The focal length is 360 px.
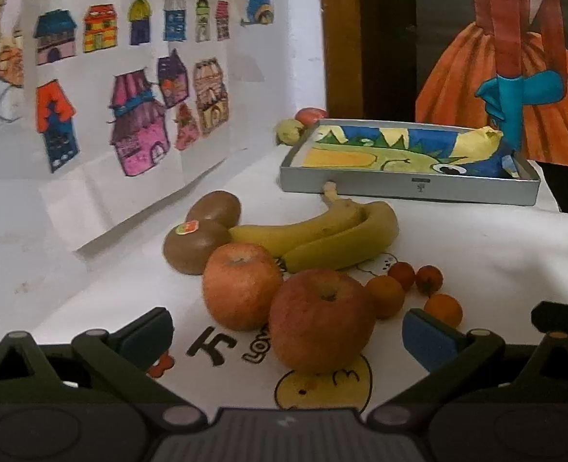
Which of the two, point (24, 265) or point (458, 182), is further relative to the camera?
point (458, 182)

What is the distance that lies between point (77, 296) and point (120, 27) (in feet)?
0.891

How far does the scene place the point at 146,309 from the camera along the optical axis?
29.2 cm

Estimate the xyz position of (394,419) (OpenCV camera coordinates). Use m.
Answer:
(0.020, 0.035, 0.057)

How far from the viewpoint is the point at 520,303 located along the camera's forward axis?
26.3cm

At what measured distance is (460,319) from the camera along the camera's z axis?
0.803 ft

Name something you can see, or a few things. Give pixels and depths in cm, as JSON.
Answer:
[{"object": "bananas", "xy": [332, 237], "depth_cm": 32.3}]

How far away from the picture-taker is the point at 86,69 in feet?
0.908

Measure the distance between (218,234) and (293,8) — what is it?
0.564 m

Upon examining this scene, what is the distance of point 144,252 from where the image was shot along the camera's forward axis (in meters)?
0.369

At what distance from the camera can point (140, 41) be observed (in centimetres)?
32.2

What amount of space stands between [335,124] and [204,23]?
1.081 ft

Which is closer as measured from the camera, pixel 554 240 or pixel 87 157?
pixel 87 157

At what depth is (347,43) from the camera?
0.642 meters

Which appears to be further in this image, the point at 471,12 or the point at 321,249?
the point at 471,12

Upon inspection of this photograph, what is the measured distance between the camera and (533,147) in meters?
0.770

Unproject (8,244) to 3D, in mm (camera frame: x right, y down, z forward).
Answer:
(-234, 13, 239)

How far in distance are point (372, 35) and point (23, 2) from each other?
2.352 feet
